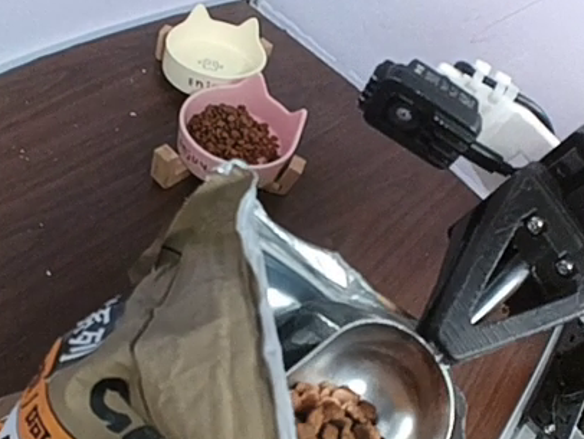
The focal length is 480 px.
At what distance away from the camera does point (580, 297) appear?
0.538ft

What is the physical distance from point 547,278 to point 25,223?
0.429m

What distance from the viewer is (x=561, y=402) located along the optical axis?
47.4cm

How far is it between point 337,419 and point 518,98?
0.157 m

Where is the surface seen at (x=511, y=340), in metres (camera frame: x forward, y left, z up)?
(0.161, -0.081, -0.043)

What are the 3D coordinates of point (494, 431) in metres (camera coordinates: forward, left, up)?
(0.439, -0.212, -0.216)

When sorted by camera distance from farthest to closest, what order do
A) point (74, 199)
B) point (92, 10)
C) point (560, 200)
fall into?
point (92, 10)
point (74, 199)
point (560, 200)

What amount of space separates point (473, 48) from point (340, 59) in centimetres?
23.8

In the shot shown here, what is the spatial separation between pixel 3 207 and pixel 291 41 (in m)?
0.508

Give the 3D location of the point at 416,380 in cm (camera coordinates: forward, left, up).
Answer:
(16.5, -4.6, -5.8)

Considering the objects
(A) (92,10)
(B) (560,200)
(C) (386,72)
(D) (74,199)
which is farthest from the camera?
(A) (92,10)

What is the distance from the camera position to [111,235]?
0.436 m

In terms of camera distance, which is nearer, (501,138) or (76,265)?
(501,138)

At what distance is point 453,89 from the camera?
0.201 meters

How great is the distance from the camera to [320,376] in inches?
6.31

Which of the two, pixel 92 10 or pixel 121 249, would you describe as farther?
pixel 92 10

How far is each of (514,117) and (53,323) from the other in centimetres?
36.9

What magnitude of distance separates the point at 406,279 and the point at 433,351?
36.9 cm

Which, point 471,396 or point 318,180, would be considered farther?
point 318,180

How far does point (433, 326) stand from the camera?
163 millimetres

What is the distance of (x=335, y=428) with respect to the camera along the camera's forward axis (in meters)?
0.144

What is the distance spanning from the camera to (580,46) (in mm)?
528

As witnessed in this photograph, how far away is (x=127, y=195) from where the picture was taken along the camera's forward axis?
47.0 cm
